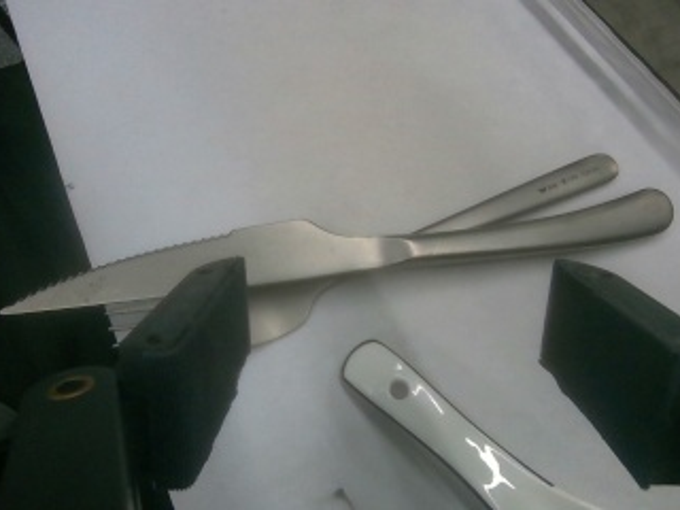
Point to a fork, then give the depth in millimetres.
<521, 196>, 176mm
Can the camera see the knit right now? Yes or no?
no
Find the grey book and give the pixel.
I don't see the grey book anywhere in the frame.
